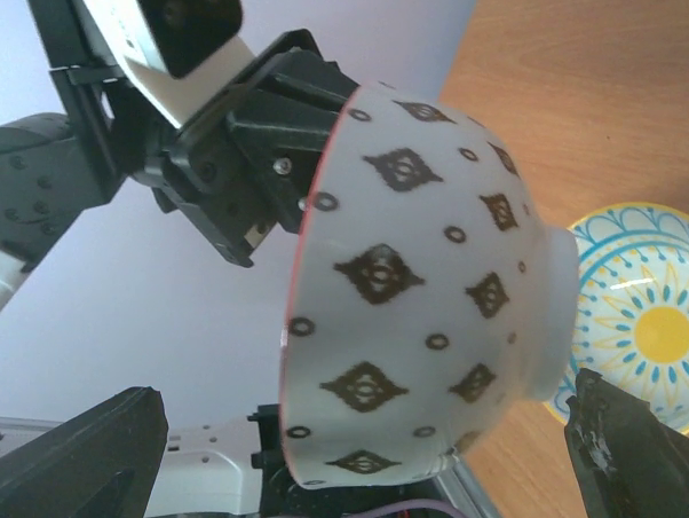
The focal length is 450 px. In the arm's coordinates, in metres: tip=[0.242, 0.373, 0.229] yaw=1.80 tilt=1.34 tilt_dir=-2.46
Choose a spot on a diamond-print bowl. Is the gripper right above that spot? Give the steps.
Diamond-print bowl: pixel (430, 313)
Spot straight below the gripper: (365, 413)
Offset right in the image ≈ 0.025 m
Offset up in the image ≈ 0.012 m
Image right, in the arm's axes = (cos(yaw), sin(yaw)) = (cos(1.80), sin(1.80)) = (-0.227, 0.974)
Image up, in the arm's axes = (-sin(yaw), cos(yaw)) = (-0.974, -0.227)
Move = offset right * image right + offset up * image up = 0.025 * (-0.227, 0.974) + 0.012 * (-0.974, -0.227) = (-0.017, 0.022) m
Target = tip + move = (0.242, 0.373) + (-0.017, 0.022) = (0.225, 0.395) m
Distance to move = sqrt((-0.017)^2 + 0.022^2) = 0.028 m
Lined up (within 0.02 m)? 0.028 >= 0.02, so no
